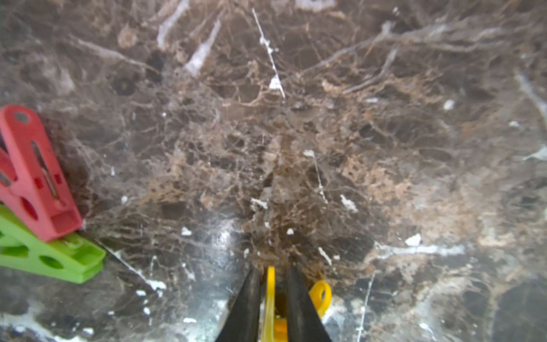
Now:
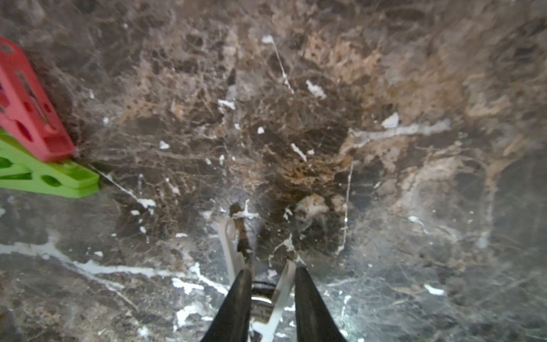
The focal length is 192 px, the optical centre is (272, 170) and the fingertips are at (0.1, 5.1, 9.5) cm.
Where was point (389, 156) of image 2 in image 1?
[408, 270]
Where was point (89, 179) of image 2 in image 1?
[95, 261]
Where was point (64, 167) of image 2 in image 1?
[68, 248]
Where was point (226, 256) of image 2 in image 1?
out of view
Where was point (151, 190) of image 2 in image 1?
[163, 273]
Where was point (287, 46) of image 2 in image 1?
[326, 162]
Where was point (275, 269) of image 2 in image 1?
out of view
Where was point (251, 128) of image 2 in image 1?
[281, 228]
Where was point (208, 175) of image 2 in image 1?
[229, 266]
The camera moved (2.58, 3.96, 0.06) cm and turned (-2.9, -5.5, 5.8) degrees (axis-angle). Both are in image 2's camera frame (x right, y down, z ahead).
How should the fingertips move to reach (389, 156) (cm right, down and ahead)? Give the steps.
Same point in image 1: (408, 270)
Lens distortion: small, but non-square pixels can throw off triangulation
Depth ≈ 8.8 cm
Right of the camera = (x - centre x) * depth / focal length = (389 - 272) * 8.8 / 192 = 5.4 cm
Down from the camera = (y - centre y) * depth / focal length = (156 - 170) * 8.8 / 192 = -0.6 cm
From the fingertips = (right, down, depth) - fingertips = (5.4, -0.6, 8.8) - (0.1, 5.1, 9.5) = (5.3, -5.7, -0.7) cm
Would the fingertips close on that exact spot? no
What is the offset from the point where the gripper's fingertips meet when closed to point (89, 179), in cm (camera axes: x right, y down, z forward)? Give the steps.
Same point in image 1: (95, 261)
Lens distortion: small
Corrected for the turn = (95, 261) rotated by (2.9, 5.5, -5.8) degrees = (138, 258)
Parallax in y = 258 - 179 = 79 px
Pixels from centre = 258 - 170 = 88 px
Depth = (focal length * move down - pixels from centre * move ahead) / parallax = (192 * 3.96 - 88 * 0.06) / 79 = (760.32 - 5.28) / 79 = 755.04 / 79 = 9.6 cm
Right of the camera = (x - centre x) * depth / focal length = (89 - 272) * 9.6 / 192 = -9.2 cm
Down from the camera = (y - centre y) * depth / focal length = (179 - 170) * 9.6 / 192 = 0.4 cm
From the fingertips = (right, down, depth) - fingertips = (-9.2, 0.4, 9.6) - (0.1, 5.1, 9.5) = (-9.3, -4.7, 0.1) cm
Would the fingertips close on that exact spot? no
